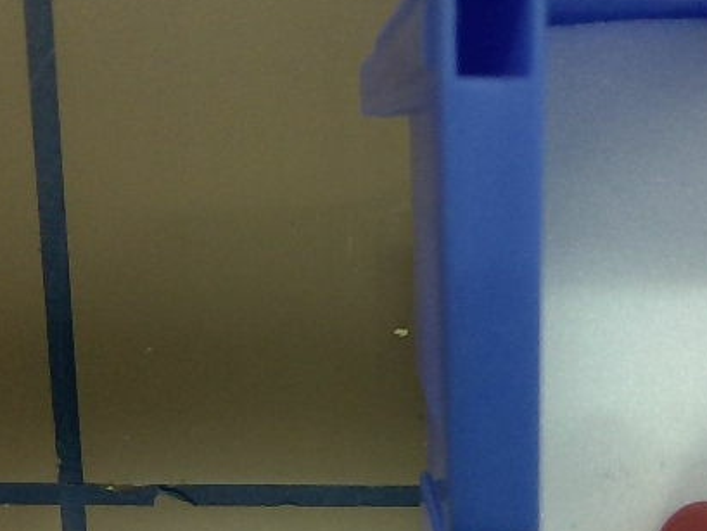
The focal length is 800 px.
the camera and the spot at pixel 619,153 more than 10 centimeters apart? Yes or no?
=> Yes
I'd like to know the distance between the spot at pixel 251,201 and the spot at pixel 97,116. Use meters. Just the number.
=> 0.066
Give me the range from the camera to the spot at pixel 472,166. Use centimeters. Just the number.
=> 8.5
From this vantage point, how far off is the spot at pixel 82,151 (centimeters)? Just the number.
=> 32.8
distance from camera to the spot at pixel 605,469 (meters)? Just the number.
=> 0.249
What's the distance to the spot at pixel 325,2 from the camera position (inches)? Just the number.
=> 12.5
